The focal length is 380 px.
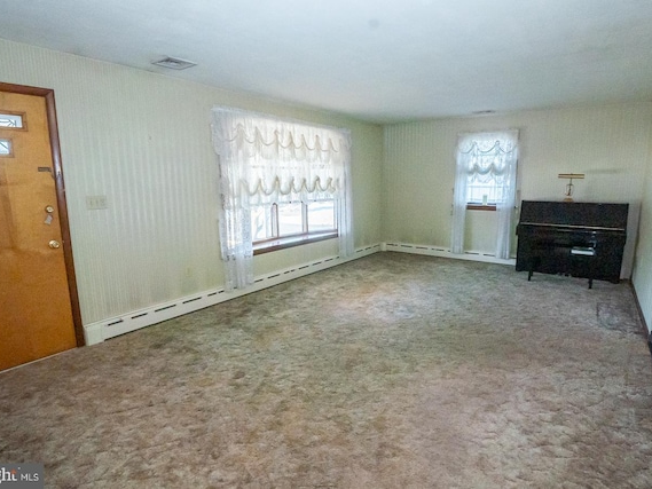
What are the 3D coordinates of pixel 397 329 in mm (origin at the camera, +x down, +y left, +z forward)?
(756, -636, 3402)

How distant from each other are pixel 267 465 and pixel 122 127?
9.46 feet

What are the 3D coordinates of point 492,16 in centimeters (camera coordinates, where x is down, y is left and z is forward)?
(-131, -95, 218)

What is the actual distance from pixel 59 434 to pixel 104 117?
7.72 feet

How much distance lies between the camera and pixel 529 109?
5.17 metres

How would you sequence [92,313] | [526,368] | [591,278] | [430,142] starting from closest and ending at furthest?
[526,368], [92,313], [591,278], [430,142]

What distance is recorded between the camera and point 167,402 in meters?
2.33

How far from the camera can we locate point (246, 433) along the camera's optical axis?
2036 mm

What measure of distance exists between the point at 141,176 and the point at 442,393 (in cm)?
302

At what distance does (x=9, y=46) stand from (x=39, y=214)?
3.77ft

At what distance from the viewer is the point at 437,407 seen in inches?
88.0

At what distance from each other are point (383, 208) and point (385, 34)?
455 cm

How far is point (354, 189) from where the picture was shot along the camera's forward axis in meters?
6.16

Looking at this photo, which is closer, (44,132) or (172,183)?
(44,132)

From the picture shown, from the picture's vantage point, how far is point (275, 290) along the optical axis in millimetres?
4646

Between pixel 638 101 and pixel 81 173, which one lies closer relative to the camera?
pixel 81 173

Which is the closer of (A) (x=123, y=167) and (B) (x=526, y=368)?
(B) (x=526, y=368)

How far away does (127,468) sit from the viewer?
1.80 metres

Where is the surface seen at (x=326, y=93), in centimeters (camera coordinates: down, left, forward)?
(-163, 0, 413)

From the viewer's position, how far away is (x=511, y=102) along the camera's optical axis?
4.66 metres

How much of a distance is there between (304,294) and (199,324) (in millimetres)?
1277

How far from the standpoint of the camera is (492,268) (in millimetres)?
5568

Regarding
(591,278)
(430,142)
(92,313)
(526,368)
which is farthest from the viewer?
(430,142)
